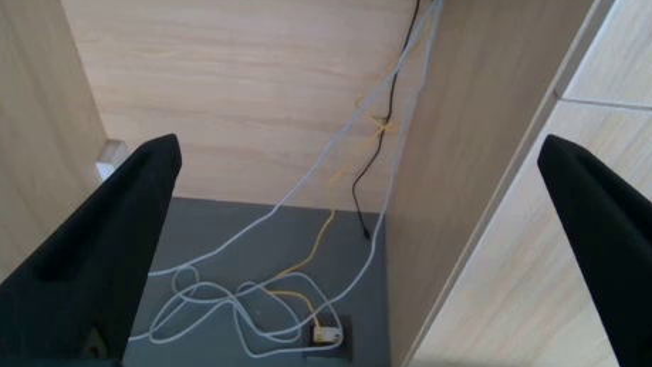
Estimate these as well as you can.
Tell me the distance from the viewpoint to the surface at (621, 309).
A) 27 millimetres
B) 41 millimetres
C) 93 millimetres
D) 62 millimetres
C
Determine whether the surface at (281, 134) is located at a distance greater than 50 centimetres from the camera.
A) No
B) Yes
B
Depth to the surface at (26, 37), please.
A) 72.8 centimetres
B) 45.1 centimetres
A
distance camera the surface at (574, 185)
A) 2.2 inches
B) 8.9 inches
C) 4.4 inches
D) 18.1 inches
C
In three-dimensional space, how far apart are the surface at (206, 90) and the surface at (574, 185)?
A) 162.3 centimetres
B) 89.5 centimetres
B
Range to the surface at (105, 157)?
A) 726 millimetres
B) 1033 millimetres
B
